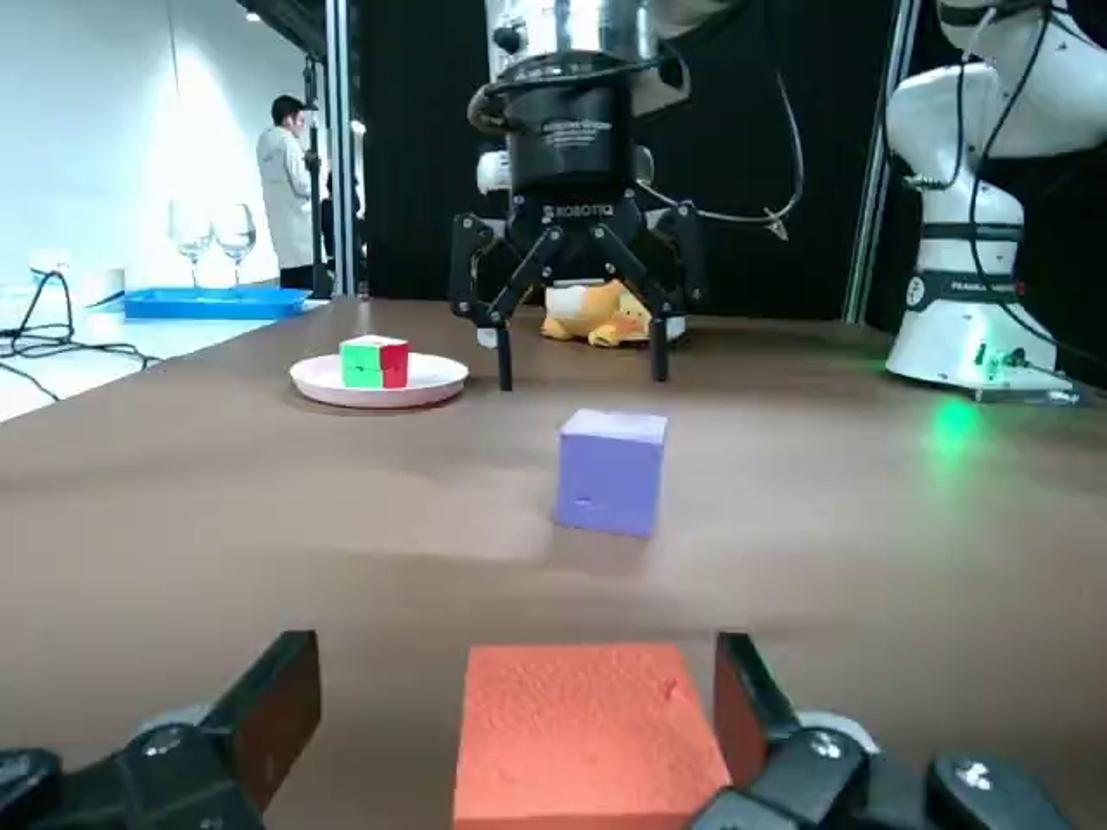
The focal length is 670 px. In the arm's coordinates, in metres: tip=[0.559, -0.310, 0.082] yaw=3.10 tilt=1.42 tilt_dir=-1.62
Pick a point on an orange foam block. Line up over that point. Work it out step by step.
Orange foam block: at (582, 735)
Going straight down, the gripper lands at: (520, 720)
Error right in the picture ≈ 0.015 m
Error up in the picture ≈ -0.004 m
Picture right, in the arm's axes = (cos(yaw), sin(yaw)) = (cos(3.10), sin(3.10)) = (-0.999, 0.042)
Picture up, in the arm's axes = (-sin(yaw), cos(yaw)) = (-0.042, -0.999)
Move = error right × picture right + error up × picture up = 0.015 × (-0.999, 0.042) + (-0.004) × (-0.042, -0.999) = (-0.015, 0.005) m
Goal = tip + move = (0.559, -0.310) + (-0.015, 0.005) = (0.544, -0.305) m
Length of the move = √((-0.015)² + 0.005²) = 0.016 m
Already lined up (within 0.02 m)? 0.016 < 0.02, so yes
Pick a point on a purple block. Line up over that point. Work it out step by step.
Purple block: at (613, 450)
Going straight down, the gripper lands at: (520, 720)
Error right in the picture ≈ 0.038 m
Error up in the picture ≈ 0.240 m
Picture right, in the arm's axes = (cos(yaw), sin(yaw)) = (cos(3.10), sin(3.10)) = (-0.999, 0.042)
Picture up, in the arm's axes = (-sin(yaw), cos(yaw)) = (-0.042, -0.999)
Move = error right × picture right + error up × picture up = 0.038 × (-0.999, 0.042) + 0.240 × (-0.042, -0.999) = (-0.048, -0.238) m
Goal = tip + move = (0.559, -0.310) + (-0.048, -0.238) = (0.511, -0.548) m
Length of the move = √((-0.048)² + (-0.238)²) = 0.243 m
Already lined up (within 0.02 m)? 0.243 ≥ 0.02, so no
